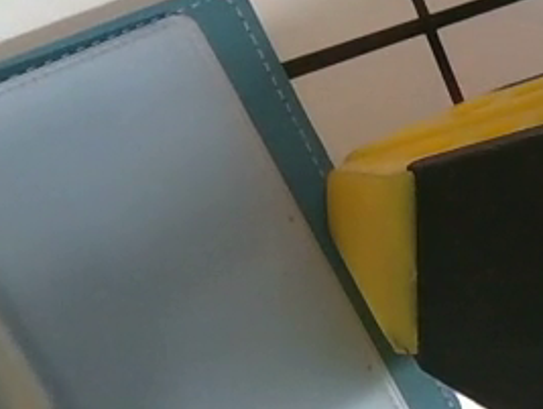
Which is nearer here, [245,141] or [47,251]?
[47,251]

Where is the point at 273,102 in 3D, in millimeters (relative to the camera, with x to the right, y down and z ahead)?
(1, -21, 166)

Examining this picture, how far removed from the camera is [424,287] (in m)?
0.129

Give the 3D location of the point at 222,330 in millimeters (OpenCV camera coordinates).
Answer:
(-9, 23, 153)

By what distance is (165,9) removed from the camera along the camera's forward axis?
15.6cm

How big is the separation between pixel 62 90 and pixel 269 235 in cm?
4.6

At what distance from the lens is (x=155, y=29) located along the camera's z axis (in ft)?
0.501

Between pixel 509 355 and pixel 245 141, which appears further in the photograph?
pixel 245 141

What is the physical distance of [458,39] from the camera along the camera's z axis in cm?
19.7

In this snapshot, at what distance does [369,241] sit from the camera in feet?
0.466

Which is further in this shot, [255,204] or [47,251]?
[255,204]

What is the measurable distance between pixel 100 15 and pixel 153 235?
0.138ft

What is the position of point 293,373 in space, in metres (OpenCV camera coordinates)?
(0.005, 0.033, 0.159)

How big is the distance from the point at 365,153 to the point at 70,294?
0.191ft

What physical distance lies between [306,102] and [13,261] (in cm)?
6.8

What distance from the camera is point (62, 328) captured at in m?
0.139

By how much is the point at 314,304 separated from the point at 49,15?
0.239 feet

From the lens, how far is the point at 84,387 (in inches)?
5.49

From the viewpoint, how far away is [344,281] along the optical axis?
167 millimetres

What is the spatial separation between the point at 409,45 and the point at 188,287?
8.1 centimetres

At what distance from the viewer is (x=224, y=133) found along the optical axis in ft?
0.523
